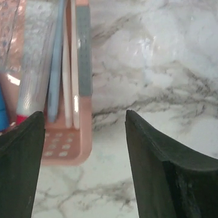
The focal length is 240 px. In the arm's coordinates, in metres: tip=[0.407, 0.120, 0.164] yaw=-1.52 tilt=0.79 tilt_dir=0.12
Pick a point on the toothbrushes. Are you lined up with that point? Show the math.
Toothbrushes: pixel (57, 46)
Where the gripper would land if it went straight down: (93, 101)
Gap right in the picture ≈ -0.046 m
Gap up in the picture ≈ 0.054 m
Picture right, in the arm's axes = (cos(yaw), sin(yaw)) = (cos(-1.52), sin(-1.52)) = (0.051, -0.999)
Picture up, in the arm's axes = (-sin(yaw), cos(yaw)) = (0.999, 0.051)
Move = gap right * picture right + gap up * picture up = -0.046 * (0.051, -0.999) + 0.054 * (0.999, 0.051) = (0.052, 0.049) m
Target = tip + move = (0.407, 0.120) + (0.052, 0.049) = (0.459, 0.169) m
Distance to move = sqrt(0.052^2 + 0.049^2) = 0.071 m
Lined up (within 0.02 m)? 0.071 >= 0.02, so no
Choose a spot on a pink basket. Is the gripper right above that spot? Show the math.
Pink basket: pixel (82, 53)
Where the gripper would land if it went straight down: (93, 101)
Gap right in the picture ≈ -0.008 m
Gap up in the picture ≈ 0.042 m
Picture right, in the arm's axes = (cos(yaw), sin(yaw)) = (cos(-1.52), sin(-1.52)) = (0.051, -0.999)
Picture up, in the arm's axes = (-sin(yaw), cos(yaw)) = (0.999, 0.051)
Move = gap right * picture right + gap up * picture up = -0.008 * (0.051, -0.999) + 0.042 * (0.999, 0.051) = (0.042, 0.010) m
Target = tip + move = (0.407, 0.120) + (0.042, 0.010) = (0.449, 0.130) m
Distance to move = sqrt(0.042^2 + 0.010^2) = 0.043 m
Lined up (within 0.02 m)? 0.043 >= 0.02, so no
